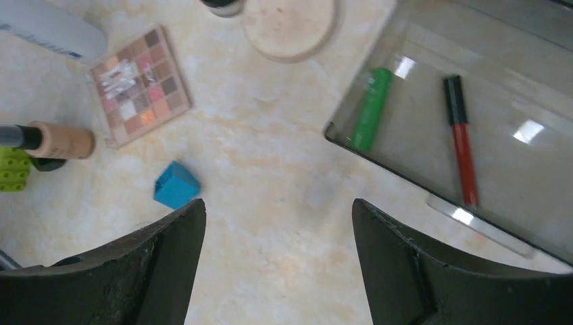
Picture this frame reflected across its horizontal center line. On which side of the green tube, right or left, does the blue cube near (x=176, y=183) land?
left
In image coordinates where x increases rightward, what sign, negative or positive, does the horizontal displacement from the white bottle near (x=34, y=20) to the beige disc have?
positive
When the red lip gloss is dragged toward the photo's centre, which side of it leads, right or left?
left
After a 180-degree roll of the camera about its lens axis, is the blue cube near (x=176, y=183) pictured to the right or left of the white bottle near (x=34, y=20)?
left
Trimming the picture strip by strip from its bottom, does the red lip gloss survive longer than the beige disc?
no
